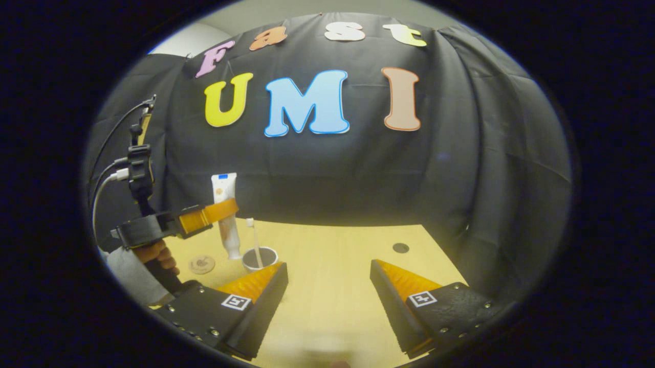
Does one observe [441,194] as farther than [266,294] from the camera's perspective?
Yes

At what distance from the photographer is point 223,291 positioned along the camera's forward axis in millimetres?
73

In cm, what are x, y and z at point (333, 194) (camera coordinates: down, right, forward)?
(2.9, 2.0, 64.9)

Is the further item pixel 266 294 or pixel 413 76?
pixel 413 76

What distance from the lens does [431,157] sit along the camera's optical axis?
536mm

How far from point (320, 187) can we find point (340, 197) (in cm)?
8.8

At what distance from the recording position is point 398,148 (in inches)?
21.69

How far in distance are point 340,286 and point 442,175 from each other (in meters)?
0.579

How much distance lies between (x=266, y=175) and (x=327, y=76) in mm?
529

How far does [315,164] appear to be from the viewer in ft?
2.035

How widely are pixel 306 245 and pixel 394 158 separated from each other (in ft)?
1.511

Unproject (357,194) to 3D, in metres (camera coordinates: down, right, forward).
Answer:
(0.027, 0.114, 0.634)

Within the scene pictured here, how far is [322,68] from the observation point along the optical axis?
493 millimetres

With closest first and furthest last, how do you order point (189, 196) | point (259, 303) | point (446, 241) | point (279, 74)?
point (259, 303) → point (279, 74) → point (446, 241) → point (189, 196)

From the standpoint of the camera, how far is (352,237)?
0.507 metres

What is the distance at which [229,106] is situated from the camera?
0.583 metres

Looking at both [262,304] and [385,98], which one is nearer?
[262,304]

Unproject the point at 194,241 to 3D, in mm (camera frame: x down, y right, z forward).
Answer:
(212, -474, 402)

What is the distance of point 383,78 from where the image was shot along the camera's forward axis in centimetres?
46.7

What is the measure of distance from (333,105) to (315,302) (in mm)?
672

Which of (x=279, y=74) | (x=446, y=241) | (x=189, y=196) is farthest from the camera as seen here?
(x=189, y=196)

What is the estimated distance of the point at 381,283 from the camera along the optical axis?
0.346 ft

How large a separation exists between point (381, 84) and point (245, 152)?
645 mm
